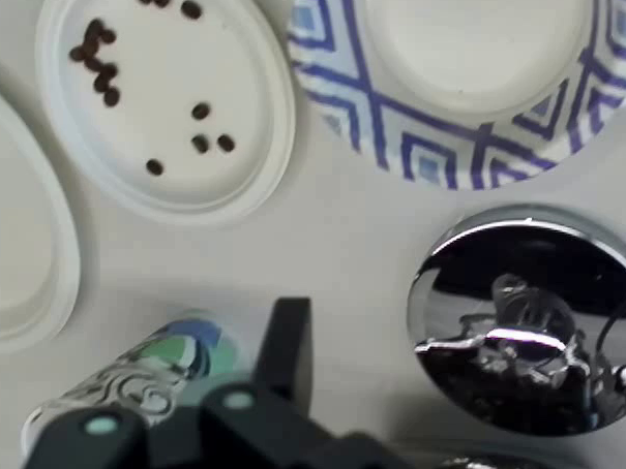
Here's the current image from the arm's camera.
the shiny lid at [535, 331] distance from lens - 14.5 in
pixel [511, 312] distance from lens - 14.6 in
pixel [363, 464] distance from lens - 3.6 in
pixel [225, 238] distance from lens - 17.4 in
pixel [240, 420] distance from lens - 4.4 in
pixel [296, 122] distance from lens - 15.4 in
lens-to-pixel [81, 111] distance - 17.2 in
